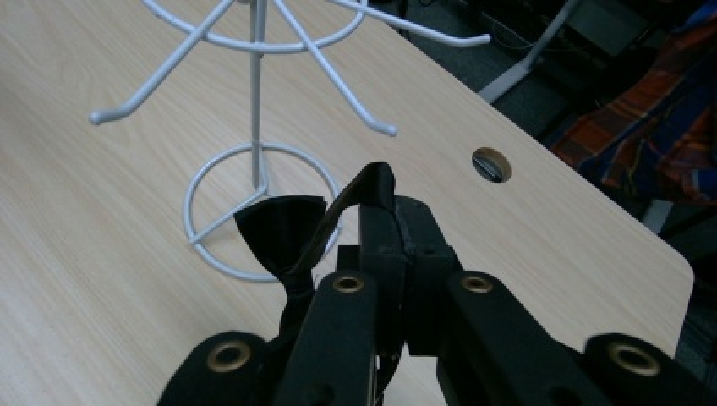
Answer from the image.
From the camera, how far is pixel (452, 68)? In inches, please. Roughly 57.1 inches.
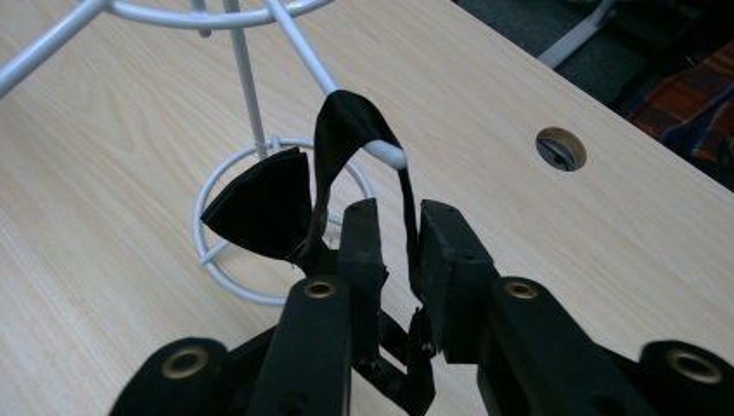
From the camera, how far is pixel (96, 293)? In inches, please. Roughly 10.0 inches.
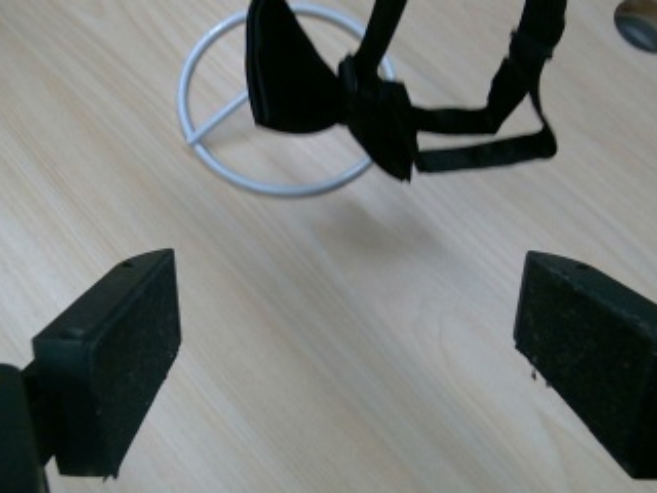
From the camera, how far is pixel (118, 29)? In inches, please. Roughly 11.3 inches.
